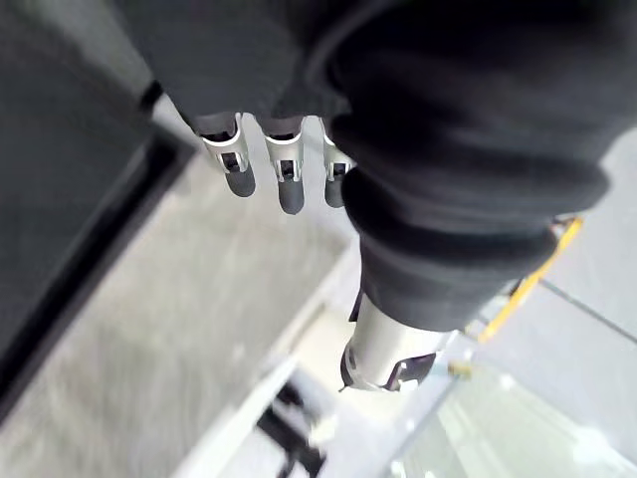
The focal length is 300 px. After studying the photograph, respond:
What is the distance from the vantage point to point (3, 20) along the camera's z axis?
11.22 inches

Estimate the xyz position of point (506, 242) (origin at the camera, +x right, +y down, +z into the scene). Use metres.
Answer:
(0.051, -0.002, 0.085)

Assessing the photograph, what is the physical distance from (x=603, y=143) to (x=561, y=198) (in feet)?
0.043

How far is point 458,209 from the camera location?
75 millimetres

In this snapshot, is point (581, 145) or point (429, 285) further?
point (429, 285)

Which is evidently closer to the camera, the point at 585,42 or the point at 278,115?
the point at 585,42

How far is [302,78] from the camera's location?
0.261 feet

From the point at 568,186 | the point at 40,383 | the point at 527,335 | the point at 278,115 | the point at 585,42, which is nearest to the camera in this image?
the point at 585,42

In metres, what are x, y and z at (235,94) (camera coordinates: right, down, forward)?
(-0.027, -0.047, 0.092)

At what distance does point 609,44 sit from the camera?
0.146 ft

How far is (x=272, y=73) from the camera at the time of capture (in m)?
0.080

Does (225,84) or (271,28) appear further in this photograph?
(225,84)

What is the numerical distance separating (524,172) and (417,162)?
0.076 ft

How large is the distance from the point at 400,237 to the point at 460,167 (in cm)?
3.0

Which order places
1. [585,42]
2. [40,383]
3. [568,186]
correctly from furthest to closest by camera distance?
[40,383], [568,186], [585,42]

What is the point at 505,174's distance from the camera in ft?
0.215

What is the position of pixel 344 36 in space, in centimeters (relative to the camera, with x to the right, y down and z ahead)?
(0.4, -4.5, 6.4)

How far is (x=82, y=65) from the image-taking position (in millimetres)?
276

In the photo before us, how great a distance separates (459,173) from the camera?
6.5 cm

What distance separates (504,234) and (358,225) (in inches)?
1.56

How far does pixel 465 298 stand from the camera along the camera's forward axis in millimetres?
104

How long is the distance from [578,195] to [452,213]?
27mm

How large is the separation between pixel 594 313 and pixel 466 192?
0.765 m
